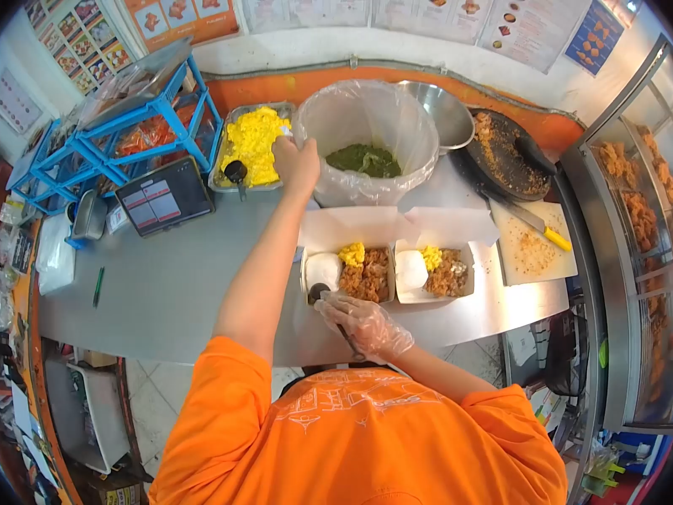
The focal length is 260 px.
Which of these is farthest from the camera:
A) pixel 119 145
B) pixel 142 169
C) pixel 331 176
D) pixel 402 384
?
pixel 142 169

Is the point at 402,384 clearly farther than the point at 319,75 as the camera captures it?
No

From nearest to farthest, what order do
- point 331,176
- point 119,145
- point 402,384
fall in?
1. point 402,384
2. point 331,176
3. point 119,145

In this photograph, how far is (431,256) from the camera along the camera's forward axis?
55.6cm

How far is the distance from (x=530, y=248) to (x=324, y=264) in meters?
0.57

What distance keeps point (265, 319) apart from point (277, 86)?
2.171 ft

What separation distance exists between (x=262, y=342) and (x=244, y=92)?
70.1cm

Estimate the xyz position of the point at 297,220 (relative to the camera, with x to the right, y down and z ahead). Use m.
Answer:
(-0.053, -0.044, 0.356)

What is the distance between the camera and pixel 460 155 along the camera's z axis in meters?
0.67

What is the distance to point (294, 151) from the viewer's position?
369 mm

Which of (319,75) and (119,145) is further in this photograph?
(319,75)

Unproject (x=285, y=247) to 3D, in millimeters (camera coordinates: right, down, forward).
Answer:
(-68, -6, 343)

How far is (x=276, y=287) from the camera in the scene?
0.33 meters

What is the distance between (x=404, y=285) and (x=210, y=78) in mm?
731

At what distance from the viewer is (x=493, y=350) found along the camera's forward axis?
1258 mm

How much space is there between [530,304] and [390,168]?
564mm

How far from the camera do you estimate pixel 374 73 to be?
61.1 cm

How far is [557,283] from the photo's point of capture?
550mm

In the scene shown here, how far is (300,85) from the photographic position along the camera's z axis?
25.14 inches

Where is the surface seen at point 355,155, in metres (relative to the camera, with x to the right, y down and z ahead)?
(0.049, -0.246, 0.629)

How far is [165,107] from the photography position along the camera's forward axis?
1.177 ft

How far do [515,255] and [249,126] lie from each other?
0.78 m
